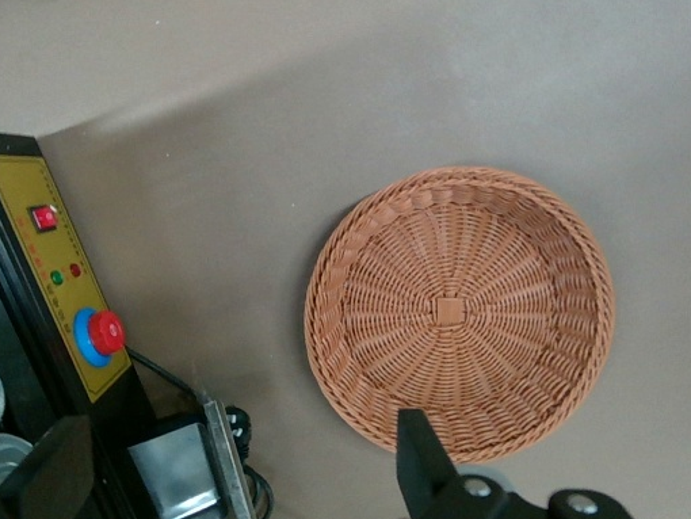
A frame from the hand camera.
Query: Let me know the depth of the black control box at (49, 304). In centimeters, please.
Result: Maybe 43.1 centimeters.
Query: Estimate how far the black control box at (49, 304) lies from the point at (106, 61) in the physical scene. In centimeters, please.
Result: Around 25.0 centimeters.
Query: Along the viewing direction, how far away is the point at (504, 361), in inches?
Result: Depth: 22.1 inches.
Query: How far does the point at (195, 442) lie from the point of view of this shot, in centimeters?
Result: That's 50.4 centimeters.
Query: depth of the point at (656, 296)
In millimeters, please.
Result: 565 millimeters.
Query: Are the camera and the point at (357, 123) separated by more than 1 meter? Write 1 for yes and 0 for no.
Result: 0
